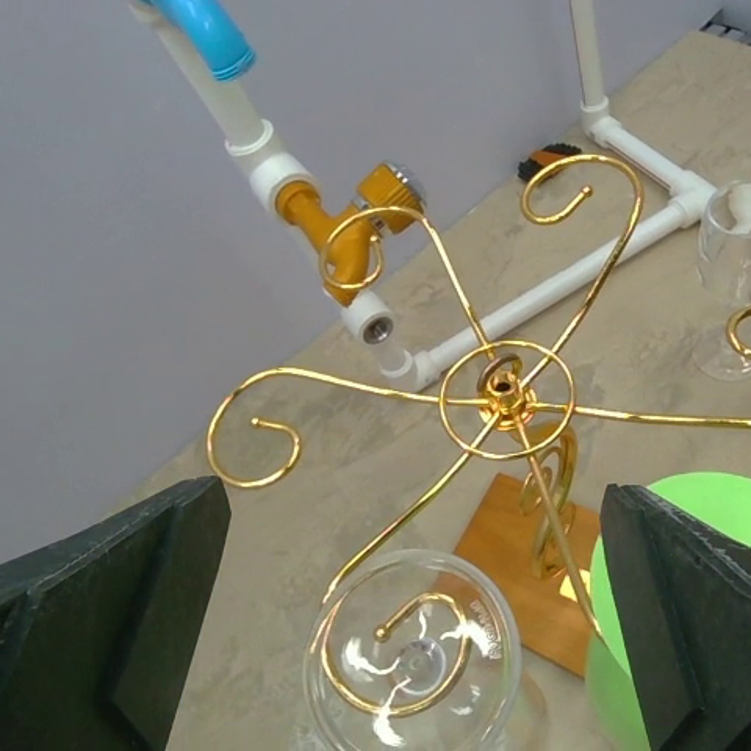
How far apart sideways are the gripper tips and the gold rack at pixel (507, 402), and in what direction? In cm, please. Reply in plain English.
Lining my fingers up with the gold rack takes a sideways move of 3.3 centimeters to the right.

